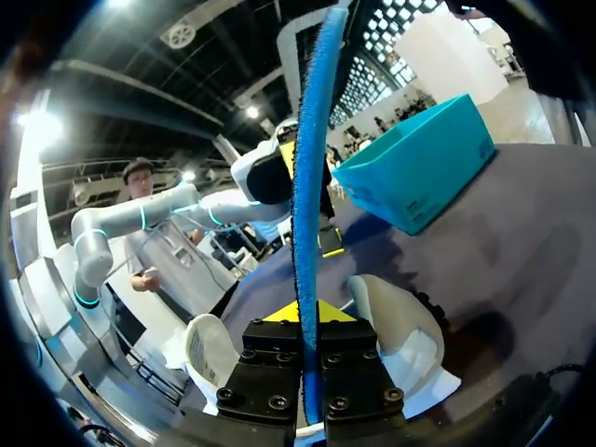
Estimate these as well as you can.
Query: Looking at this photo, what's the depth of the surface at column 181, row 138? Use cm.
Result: 471.1
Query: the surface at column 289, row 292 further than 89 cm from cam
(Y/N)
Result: N
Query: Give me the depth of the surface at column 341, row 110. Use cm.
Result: 671.6
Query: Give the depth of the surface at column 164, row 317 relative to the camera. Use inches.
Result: 83.8
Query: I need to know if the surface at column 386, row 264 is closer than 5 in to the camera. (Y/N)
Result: N
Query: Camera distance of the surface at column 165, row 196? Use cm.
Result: 52.8
